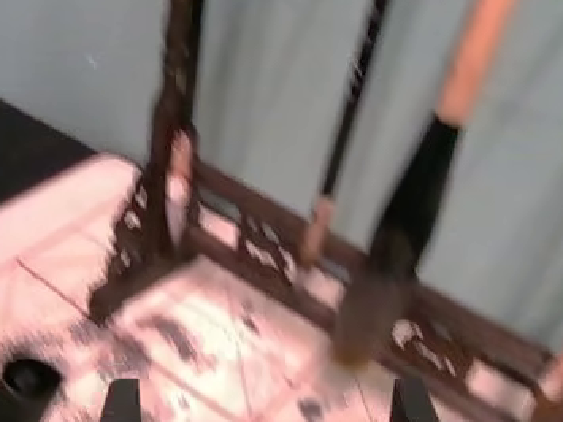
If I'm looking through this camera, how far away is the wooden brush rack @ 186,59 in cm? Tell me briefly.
Depth: 29.3 cm.
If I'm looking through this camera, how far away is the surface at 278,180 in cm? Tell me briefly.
Depth: 45.1 cm.
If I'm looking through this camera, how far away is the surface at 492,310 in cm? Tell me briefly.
Depth: 40.5 cm.
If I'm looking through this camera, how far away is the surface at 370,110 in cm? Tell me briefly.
Depth: 39.0 cm.
